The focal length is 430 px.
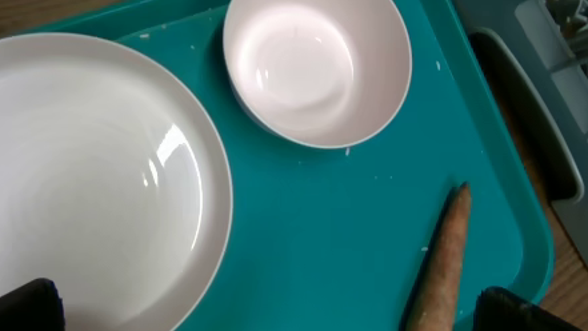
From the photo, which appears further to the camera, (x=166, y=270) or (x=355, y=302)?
(x=355, y=302)

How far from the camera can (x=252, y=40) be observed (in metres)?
0.284

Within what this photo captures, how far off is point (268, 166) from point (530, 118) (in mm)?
212

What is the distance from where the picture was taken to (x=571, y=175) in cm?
33.8

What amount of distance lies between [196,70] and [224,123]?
0.128ft

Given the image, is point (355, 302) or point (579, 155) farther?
point (579, 155)

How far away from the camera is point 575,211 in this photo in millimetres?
354

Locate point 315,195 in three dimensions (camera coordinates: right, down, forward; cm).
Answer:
(1.4, 2.0, 29.7)

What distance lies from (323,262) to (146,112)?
0.150m

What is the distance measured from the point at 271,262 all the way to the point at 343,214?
0.196ft

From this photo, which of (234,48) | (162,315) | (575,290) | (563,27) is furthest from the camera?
(575,290)

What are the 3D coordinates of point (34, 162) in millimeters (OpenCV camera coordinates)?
(-148, -2, 237)

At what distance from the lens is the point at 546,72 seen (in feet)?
1.020

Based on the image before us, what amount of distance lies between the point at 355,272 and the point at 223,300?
92 millimetres

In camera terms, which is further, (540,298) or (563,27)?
(540,298)

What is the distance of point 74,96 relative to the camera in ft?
0.802

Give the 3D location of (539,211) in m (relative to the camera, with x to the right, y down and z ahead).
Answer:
(0.187, 0.035, 0.343)

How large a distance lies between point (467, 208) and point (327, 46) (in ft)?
0.505

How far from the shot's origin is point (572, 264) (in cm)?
37.1

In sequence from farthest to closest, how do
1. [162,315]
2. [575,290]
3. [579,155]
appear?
[575,290] → [579,155] → [162,315]

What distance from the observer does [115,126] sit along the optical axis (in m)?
0.252

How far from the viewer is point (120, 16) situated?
252mm

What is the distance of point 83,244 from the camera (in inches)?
9.58
